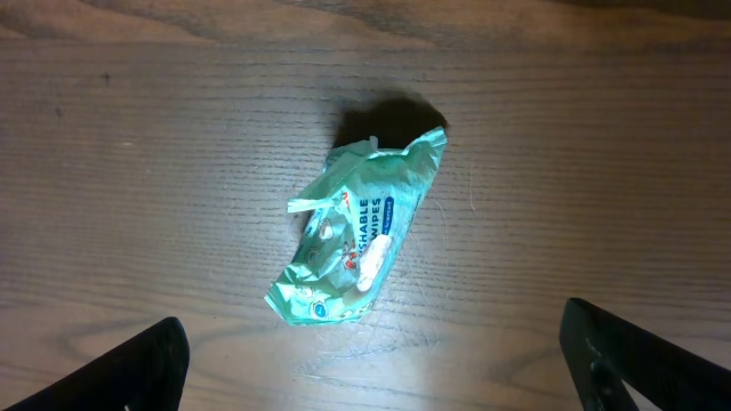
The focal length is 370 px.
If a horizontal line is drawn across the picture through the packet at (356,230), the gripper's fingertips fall below it.
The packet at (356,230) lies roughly 68 mm from the fingertips.
